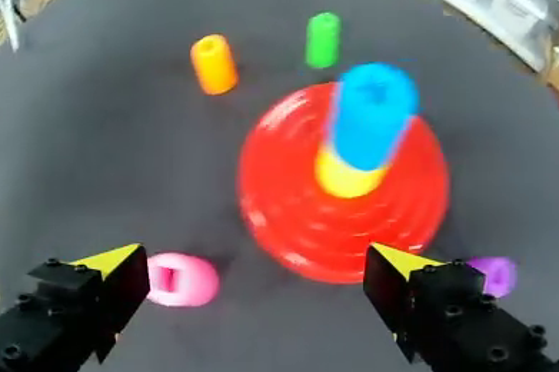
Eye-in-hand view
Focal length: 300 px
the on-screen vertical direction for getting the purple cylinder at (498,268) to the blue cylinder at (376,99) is up
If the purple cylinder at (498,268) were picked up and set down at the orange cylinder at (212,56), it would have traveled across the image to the left.
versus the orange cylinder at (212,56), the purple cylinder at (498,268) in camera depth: closer
